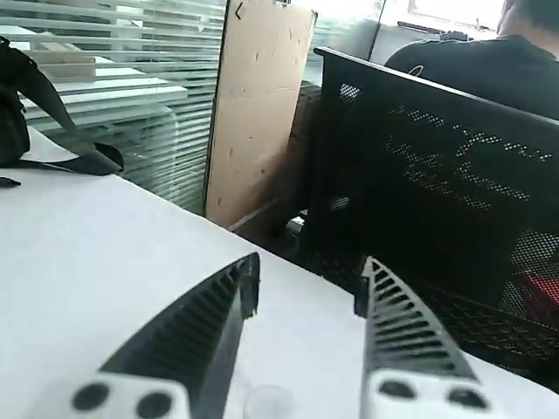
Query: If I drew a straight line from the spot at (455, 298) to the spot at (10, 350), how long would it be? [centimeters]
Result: 50.1cm
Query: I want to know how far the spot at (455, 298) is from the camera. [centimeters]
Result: 54.0cm
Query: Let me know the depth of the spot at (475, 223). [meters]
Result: 0.517m
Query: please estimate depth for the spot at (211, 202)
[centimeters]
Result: 117.3cm
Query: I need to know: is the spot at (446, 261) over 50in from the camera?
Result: no
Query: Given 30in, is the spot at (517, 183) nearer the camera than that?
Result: yes
